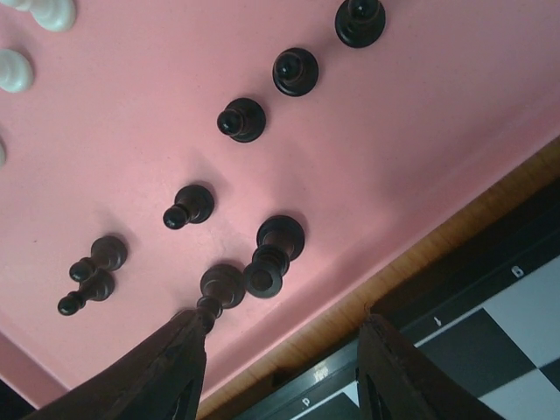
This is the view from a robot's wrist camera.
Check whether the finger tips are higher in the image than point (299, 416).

Yes.

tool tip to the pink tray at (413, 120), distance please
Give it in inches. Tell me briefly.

Close to 3.2 inches.

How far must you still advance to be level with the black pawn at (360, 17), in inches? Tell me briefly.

Approximately 1.4 inches.

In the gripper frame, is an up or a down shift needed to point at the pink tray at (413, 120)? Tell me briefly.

Shift up.

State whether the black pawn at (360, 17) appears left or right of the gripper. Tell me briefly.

Going by the photo, right.

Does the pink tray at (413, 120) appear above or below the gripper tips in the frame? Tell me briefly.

The pink tray at (413, 120) appears above the gripper tips in the frame.

